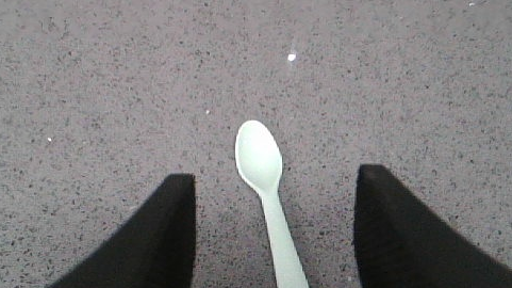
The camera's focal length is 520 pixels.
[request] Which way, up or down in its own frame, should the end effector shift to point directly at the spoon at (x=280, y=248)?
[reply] down
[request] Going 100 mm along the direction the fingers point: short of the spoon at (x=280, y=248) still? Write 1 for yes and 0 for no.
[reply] 1
